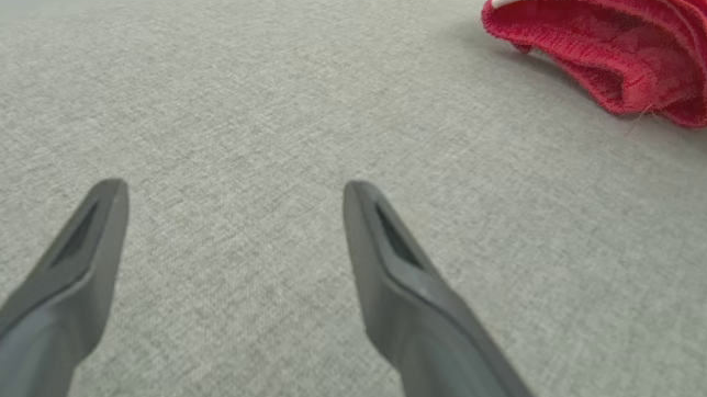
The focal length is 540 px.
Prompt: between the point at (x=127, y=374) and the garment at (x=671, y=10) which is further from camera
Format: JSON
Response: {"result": "garment at (x=671, y=10)"}

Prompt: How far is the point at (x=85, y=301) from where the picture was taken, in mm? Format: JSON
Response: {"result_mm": 73}

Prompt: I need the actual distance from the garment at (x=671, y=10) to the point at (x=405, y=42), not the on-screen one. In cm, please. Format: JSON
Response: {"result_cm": 10.9}

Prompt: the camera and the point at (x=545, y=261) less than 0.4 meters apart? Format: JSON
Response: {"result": true}

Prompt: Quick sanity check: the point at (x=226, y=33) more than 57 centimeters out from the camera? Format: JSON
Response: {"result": false}

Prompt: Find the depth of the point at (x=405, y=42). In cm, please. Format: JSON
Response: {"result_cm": 28.7}

